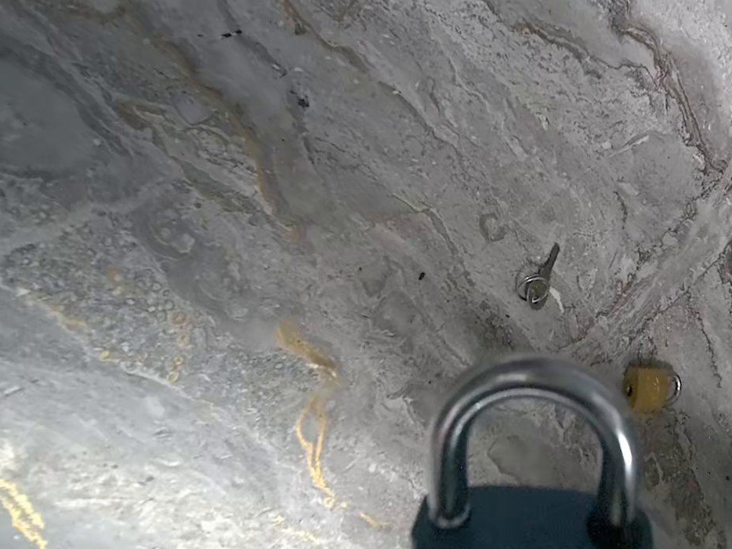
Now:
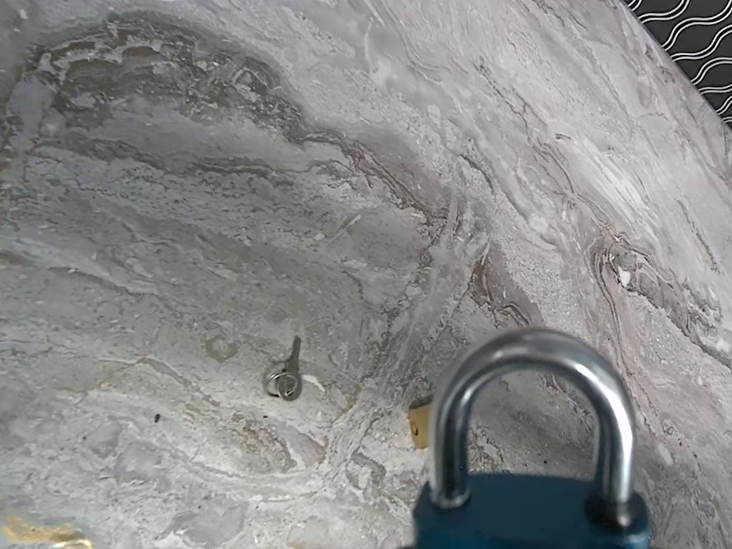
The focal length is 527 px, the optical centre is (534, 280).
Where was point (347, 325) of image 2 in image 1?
[602, 252]
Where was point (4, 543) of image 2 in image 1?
[273, 344]
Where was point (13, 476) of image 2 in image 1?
[297, 281]
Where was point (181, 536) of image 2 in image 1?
[408, 403]
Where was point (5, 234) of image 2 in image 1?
[354, 30]
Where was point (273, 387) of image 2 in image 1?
[524, 288]
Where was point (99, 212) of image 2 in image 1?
[434, 40]
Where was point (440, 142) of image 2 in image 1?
out of view
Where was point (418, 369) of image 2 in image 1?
[648, 327]
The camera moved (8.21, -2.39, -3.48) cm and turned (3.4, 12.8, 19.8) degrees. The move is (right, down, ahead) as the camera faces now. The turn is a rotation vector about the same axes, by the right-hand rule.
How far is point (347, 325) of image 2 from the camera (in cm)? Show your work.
In image 1: (602, 252)
Lens distortion: small
Without the rotation = (602, 252) rotated by (-3.4, -12.8, -19.8) degrees = (478, 282)
Parallax in x = 478 − 347 = 131 px
Pixels from centre = 478 − 534 = -56 px
Depth = (focal length × move right − pixels from centre × move ahead) / parallax = (527 × 8.21 − (-56) × (-3.48)) / 131 = (4326.67 − 194.88) / 131 = 4131.79 / 131 = 31.5 cm
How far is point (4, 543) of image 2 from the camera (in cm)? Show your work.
In image 1: (273, 344)
Lens distortion: small, but non-square pixels can throw off triangulation
Depth by eye ≈ 20.2 cm
